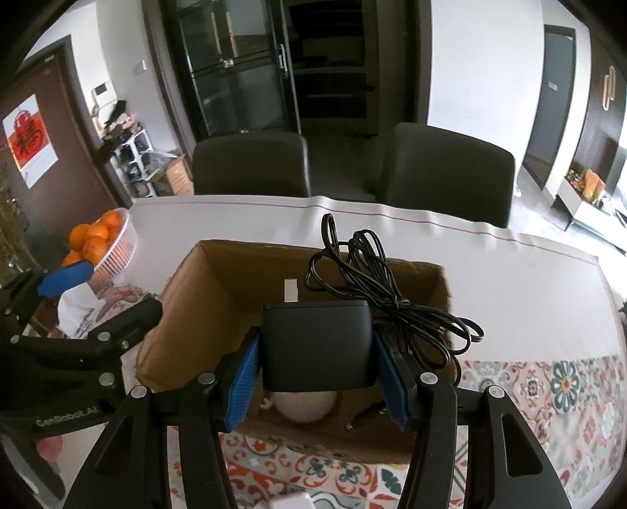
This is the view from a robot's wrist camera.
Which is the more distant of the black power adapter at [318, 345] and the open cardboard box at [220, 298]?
the open cardboard box

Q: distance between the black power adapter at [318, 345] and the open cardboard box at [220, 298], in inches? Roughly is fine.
around 8 inches

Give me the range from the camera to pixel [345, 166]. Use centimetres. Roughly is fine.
around 188 centimetres

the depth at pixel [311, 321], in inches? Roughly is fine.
around 4 inches

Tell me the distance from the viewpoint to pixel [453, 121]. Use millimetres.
around 887 millimetres

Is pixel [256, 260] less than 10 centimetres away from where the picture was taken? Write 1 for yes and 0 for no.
0

